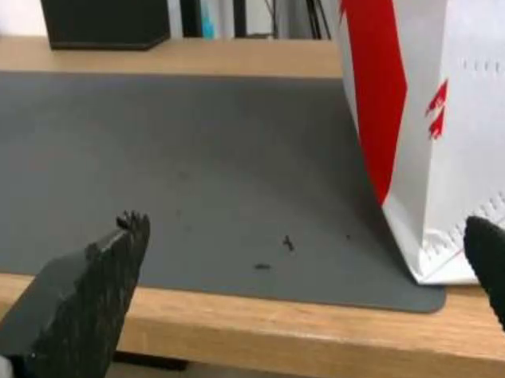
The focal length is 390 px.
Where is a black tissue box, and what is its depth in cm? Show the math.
Position in the image: (104, 9)
Edges: (44, 14), (167, 10)
Apparent size = sqrt((167 - 44)^2 + (14 - 10)^2) = 123 px
Physical size ≈ 23.0 cm
Depth = focal length * physical size / apparent size = 390 * 23.0 / 123 = 72.9 cm
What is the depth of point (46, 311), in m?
0.080
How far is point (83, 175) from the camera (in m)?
0.351
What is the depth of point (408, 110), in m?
0.220
